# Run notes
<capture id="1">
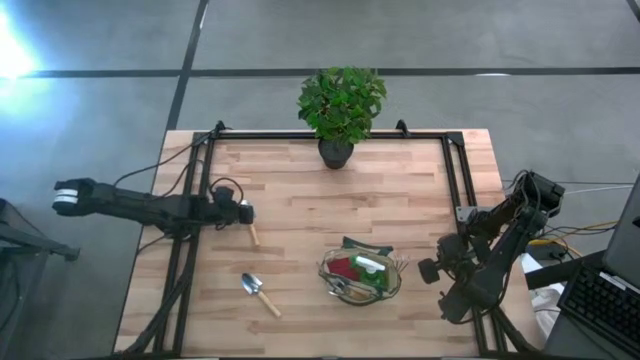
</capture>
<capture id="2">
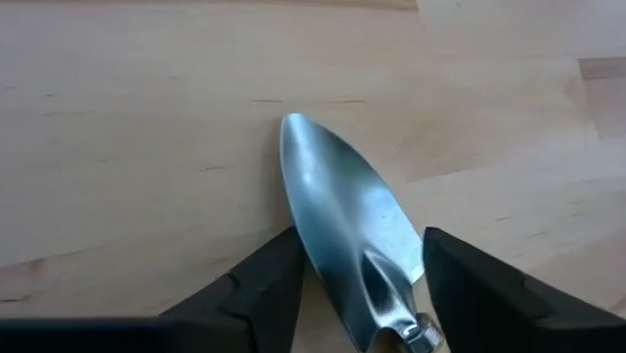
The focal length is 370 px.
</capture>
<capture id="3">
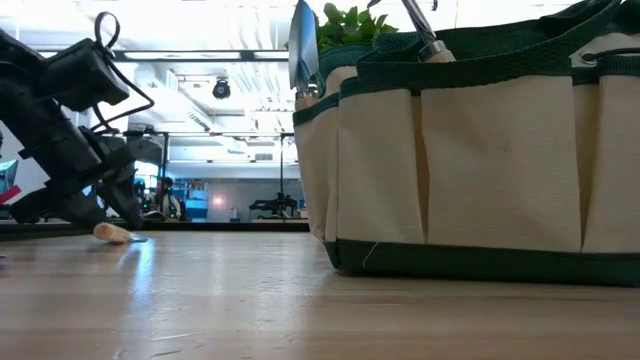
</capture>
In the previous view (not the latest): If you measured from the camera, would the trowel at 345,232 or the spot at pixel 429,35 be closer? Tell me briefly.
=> The closer one is the trowel at 345,232.
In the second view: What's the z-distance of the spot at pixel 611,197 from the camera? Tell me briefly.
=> I'd say 15.4cm.
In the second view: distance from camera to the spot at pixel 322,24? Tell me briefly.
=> About 11.8cm.
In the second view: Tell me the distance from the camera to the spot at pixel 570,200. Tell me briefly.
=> Roughly 14.5cm from the viewpoint.
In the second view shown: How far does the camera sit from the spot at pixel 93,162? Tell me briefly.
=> It's about 9.1cm away.
